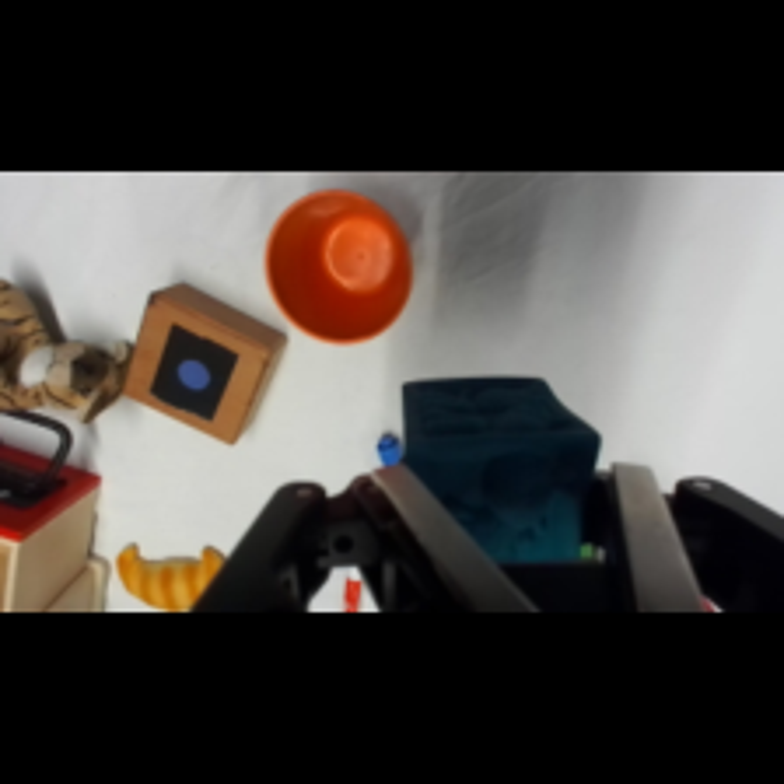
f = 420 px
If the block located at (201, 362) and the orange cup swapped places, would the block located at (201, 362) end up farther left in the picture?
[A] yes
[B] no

B

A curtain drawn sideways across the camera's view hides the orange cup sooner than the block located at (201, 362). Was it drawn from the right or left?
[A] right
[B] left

A

